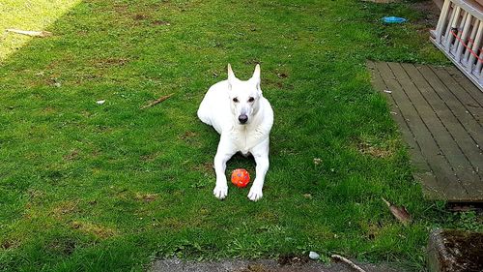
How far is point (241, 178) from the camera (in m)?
4.49
